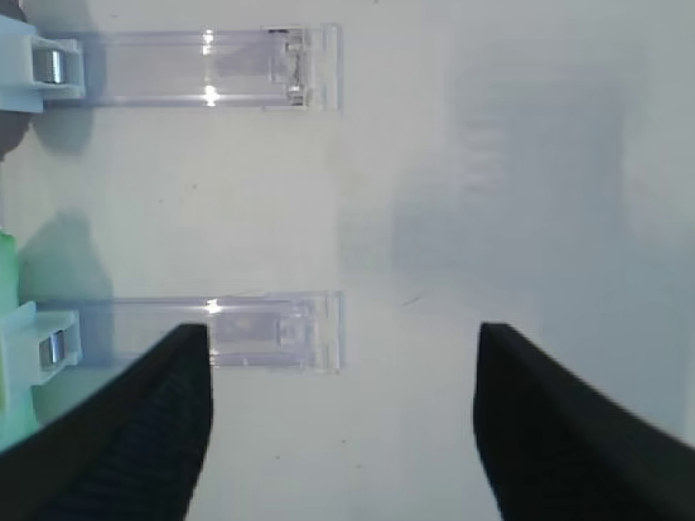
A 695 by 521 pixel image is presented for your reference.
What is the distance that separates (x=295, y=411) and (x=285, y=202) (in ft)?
0.344

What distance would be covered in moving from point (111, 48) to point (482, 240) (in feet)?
0.637

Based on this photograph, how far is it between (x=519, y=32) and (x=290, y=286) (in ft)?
0.517

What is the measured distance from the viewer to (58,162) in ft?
0.960

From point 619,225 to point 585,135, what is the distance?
45 millimetres

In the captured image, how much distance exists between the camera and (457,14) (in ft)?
0.898

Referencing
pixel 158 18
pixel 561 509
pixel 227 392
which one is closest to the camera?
pixel 561 509

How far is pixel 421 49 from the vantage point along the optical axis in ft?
0.909

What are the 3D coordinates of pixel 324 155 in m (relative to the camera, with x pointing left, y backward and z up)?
(0.011, -0.287, 0.049)

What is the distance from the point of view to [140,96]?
28.5 cm

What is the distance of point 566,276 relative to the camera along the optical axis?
293mm

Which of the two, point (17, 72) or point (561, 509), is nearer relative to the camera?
point (561, 509)

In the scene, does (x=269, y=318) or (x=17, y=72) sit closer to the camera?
(x=17, y=72)

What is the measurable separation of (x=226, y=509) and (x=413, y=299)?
144 millimetres

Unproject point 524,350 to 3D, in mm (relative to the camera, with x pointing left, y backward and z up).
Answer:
(-30, -106, -15)

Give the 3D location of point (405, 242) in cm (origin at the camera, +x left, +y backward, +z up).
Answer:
(-2.8, -29.3, 0.8)

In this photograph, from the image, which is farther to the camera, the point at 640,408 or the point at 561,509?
the point at 640,408

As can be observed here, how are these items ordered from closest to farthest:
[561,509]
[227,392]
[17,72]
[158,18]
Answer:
[561,509], [17,72], [158,18], [227,392]

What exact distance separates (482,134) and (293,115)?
0.088 m

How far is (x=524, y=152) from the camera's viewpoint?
0.284 meters

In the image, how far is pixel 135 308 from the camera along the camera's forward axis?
303mm

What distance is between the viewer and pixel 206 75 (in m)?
0.283

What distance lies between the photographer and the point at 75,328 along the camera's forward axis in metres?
0.300
